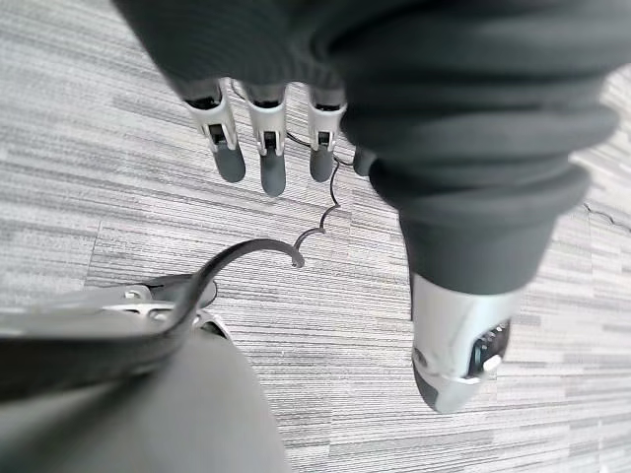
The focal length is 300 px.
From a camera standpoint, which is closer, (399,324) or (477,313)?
(477,313)

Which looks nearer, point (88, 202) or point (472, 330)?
point (472, 330)

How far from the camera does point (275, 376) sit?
24.34 inches

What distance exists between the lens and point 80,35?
1.769ft

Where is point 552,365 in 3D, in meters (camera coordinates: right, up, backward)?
(0.709, -0.374, -0.908)

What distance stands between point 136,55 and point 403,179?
71.2cm

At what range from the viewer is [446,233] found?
0.221 feet

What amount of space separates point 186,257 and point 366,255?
392mm

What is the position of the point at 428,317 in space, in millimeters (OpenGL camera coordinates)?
(30, -21, -85)

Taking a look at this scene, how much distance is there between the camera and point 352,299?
2.269 feet

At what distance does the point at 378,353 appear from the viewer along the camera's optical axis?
0.705m

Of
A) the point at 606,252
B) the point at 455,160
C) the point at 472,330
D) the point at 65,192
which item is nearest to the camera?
the point at 455,160

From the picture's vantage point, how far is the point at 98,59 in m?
0.546

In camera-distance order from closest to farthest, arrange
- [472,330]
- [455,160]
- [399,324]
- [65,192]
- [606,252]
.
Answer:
[455,160] → [472,330] → [65,192] → [399,324] → [606,252]

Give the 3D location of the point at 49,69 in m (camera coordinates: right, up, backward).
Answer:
(-0.477, 0.305, -0.519)

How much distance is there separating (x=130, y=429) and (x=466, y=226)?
0.132 meters

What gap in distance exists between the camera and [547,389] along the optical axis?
89.1 cm

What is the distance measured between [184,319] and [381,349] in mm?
622

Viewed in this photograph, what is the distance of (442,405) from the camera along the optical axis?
0.106m

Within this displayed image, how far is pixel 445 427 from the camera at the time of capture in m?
0.758

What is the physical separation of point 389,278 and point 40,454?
0.693 metres

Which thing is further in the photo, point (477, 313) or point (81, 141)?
point (81, 141)

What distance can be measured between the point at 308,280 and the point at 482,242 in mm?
602
